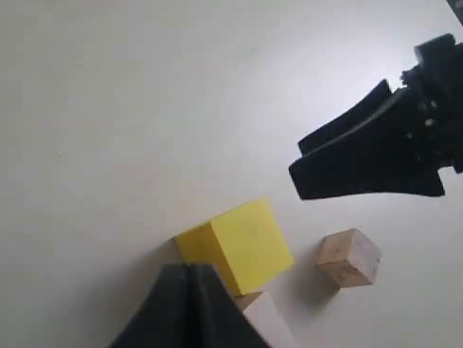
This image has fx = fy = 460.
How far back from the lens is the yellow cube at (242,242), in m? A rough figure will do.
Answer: 0.35 metres
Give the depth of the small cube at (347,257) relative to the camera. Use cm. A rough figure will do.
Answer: 44 centimetres
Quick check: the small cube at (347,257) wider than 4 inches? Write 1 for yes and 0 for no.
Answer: 0
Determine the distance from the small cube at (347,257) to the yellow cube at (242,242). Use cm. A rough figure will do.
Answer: 14 centimetres
